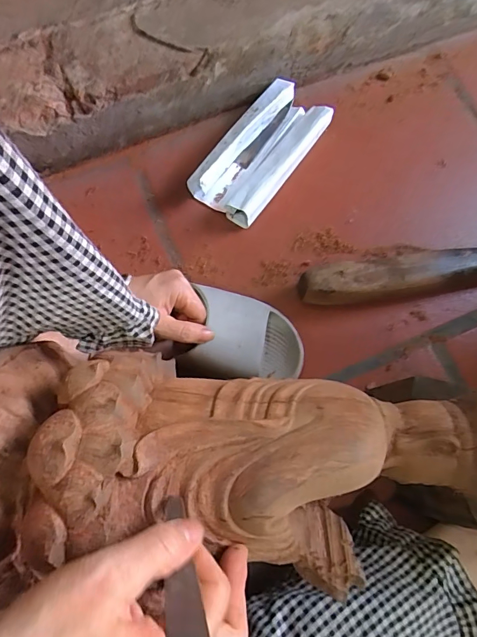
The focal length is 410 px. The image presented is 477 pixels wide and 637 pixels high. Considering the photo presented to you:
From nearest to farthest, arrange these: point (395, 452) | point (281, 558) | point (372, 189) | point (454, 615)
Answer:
point (281, 558), point (395, 452), point (454, 615), point (372, 189)

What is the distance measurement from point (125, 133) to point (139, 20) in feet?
0.432

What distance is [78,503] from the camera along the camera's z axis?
0.733 ft

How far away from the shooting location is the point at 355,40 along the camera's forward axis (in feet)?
2.063

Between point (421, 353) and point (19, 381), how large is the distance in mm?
460

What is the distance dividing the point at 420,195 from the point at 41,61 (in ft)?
1.736

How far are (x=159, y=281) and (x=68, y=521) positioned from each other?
241 mm

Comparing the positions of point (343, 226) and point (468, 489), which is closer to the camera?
point (468, 489)

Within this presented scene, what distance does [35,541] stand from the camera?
8.66 inches

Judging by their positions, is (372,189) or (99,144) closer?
(99,144)

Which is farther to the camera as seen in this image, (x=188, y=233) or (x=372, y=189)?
(x=372, y=189)

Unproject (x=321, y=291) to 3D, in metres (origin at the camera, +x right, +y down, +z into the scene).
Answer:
(0.098, -0.031, 0.485)

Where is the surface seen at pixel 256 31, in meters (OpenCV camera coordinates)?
(0.024, -0.376, 0.539)

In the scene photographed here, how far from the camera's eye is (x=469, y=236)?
1.952 ft

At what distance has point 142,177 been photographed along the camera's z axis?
55.8 centimetres

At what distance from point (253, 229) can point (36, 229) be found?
39.1 cm

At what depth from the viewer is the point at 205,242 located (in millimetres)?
536

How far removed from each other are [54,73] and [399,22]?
534mm

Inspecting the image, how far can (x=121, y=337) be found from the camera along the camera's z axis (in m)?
0.322

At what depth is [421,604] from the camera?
0.345 metres

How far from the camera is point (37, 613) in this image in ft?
0.530

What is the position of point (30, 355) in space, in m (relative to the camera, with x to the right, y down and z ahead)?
(-0.157, 0.028, 0.309)

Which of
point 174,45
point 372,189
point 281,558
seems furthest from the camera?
point 372,189
